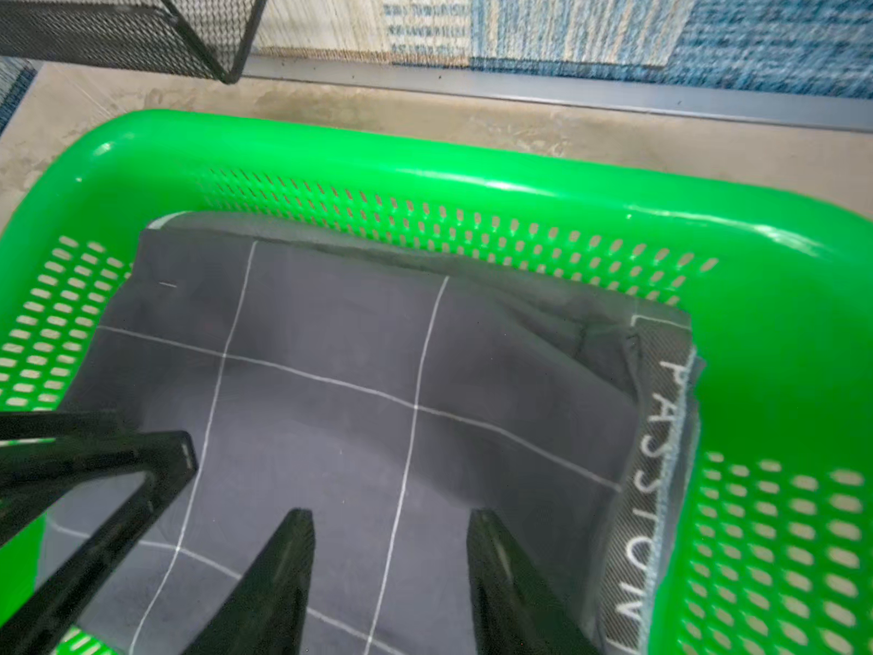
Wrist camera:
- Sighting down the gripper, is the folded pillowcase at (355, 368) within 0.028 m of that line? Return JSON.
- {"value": true}
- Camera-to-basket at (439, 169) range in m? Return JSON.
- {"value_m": 0.14}
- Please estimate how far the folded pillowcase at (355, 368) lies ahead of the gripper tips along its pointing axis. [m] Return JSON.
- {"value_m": 0.07}
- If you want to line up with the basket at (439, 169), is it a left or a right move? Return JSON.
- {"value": "right"}
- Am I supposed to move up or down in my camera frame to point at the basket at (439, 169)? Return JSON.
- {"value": "up"}
